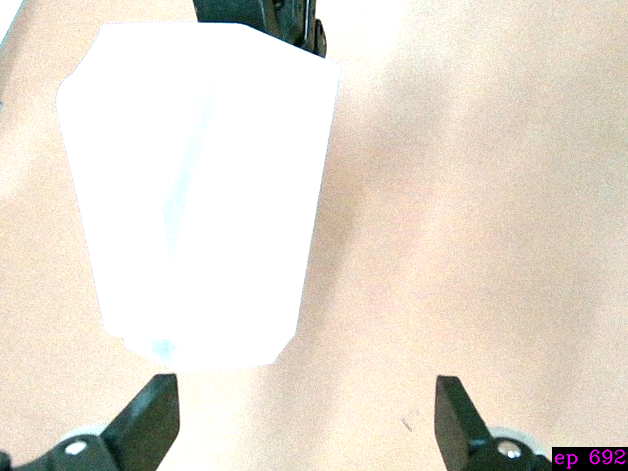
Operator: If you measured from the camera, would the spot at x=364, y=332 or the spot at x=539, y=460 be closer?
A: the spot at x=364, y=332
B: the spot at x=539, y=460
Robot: B
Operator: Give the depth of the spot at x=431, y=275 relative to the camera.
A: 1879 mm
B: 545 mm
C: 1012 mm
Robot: B
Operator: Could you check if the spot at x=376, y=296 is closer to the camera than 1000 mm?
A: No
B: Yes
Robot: B
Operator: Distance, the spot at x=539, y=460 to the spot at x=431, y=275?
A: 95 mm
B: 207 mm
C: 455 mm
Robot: C
